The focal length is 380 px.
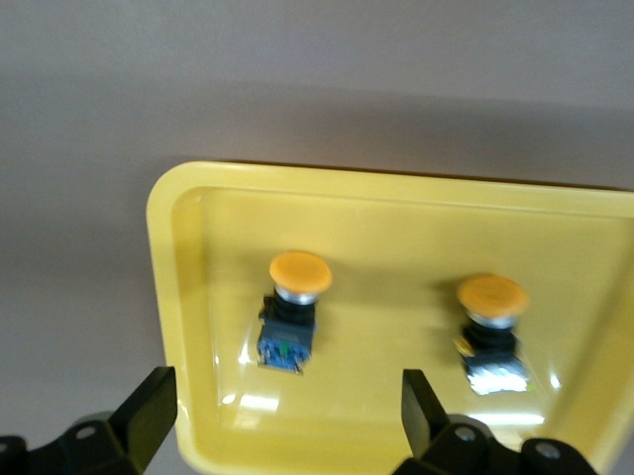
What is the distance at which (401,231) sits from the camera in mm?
256

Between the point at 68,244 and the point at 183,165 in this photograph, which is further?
the point at 68,244

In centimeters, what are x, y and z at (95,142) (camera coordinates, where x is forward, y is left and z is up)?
(24.1, 14.2, 6.1)

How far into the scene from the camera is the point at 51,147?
0.243 metres

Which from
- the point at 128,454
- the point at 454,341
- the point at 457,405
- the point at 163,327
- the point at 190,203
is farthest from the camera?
the point at 457,405

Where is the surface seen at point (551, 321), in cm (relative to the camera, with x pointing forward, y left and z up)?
(28.1, -17.1, -6.1)

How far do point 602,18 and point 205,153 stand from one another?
23.5 centimetres

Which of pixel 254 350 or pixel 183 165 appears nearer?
pixel 183 165

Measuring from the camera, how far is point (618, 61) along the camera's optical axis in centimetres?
21.1

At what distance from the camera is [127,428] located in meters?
0.112

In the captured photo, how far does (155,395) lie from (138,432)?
0.54 inches

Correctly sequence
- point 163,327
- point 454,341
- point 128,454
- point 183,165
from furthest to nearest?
point 454,341 > point 163,327 > point 183,165 > point 128,454

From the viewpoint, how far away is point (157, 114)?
232 mm

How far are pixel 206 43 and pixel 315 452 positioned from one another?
0.321 metres

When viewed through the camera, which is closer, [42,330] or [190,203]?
[190,203]

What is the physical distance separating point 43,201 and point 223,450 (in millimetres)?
239

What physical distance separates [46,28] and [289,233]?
7.20 inches

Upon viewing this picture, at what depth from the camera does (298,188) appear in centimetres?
22.1

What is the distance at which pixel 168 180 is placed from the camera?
221 millimetres

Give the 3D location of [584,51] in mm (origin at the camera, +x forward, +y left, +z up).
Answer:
(209, -146, 103)

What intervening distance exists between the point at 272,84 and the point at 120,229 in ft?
0.476

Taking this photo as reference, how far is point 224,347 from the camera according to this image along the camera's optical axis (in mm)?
300

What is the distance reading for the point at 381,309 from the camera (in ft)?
0.924
